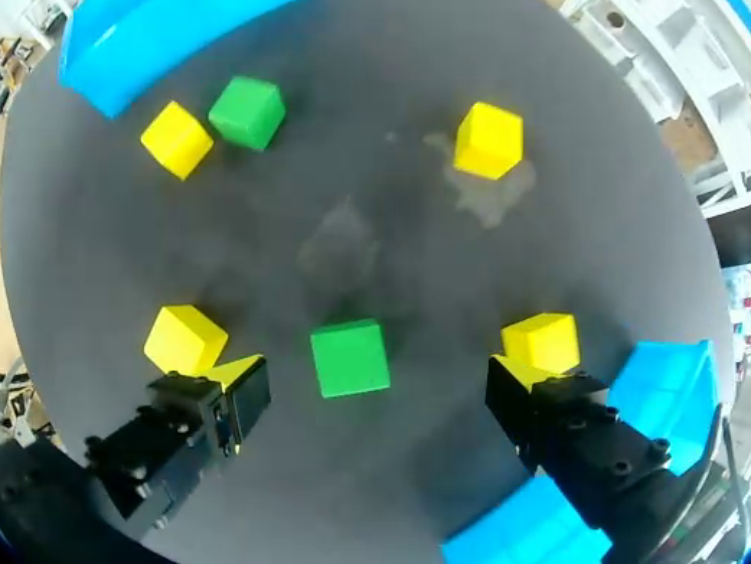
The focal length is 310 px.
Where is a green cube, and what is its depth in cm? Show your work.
Location: (348, 358)
Endpoints: (315, 365), (385, 353)
Apparent span = √((385 - 315)² + (365 - 353)²) = 71 px
Real span ≈ 3.0 cm
Distance from the camera = focal length · real span / apparent span = 310 · 3.0 / 71 = 13.1 cm
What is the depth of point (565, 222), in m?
0.169
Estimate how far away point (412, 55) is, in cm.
17.7
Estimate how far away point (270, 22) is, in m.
0.173
